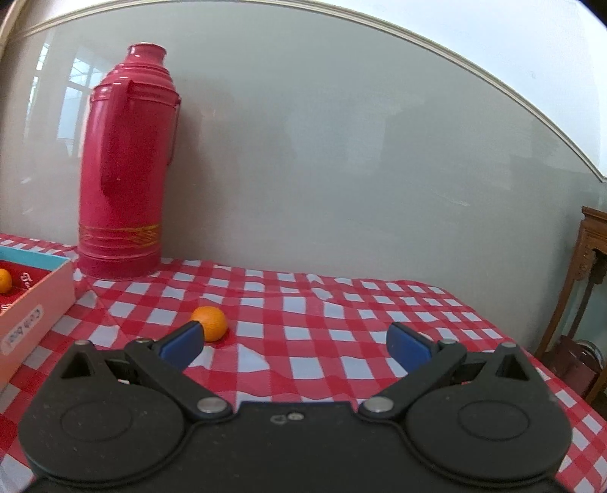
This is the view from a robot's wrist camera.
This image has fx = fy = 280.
Prompt: Could you work out the distance between pixel 424,237 and pixel 277,16? (in cm)
Response: 55.7 centimetres

Prompt: What is the distance between the camera and pixel 277,16? (in cm)
Response: 40.0 centimetres

Prompt: Could you estimate how far pixel 145,61 is from the camera? (in cm)
Response: 29.7 centimetres

Prompt: Pixel 137,92 and pixel 424,237: which is further from the camera?
Response: Pixel 424,237

Prompt: Distance from pixel 145,61 to pixel 306,258? (in cm)
Response: 45.4 centimetres

Prompt: Which is closer: pixel 228,328, pixel 455,438?
Response: Pixel 455,438

Prompt: Report the depth value at pixel 306,258. (in cm)
Response: 54.5 centimetres

